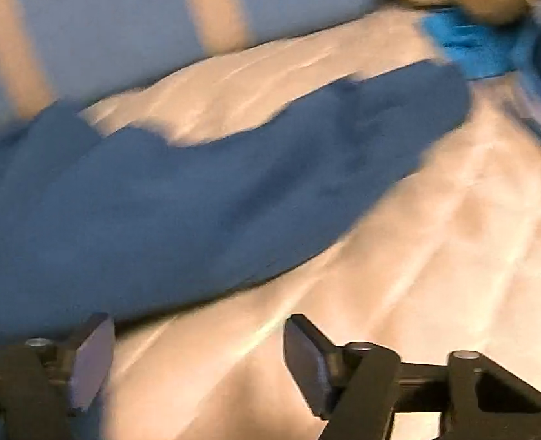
Given point (173, 356) and point (195, 6), return the one closer to the camera.
Options: point (195, 6) | point (173, 356)
Answer: point (173, 356)
Given point (31, 352) and point (529, 108), return the one closer to the camera.
Options: point (529, 108) | point (31, 352)
Answer: point (31, 352)
Given point (46, 73) and point (373, 127), return the one closer to the camera.
Options: point (373, 127) | point (46, 73)
Answer: point (373, 127)
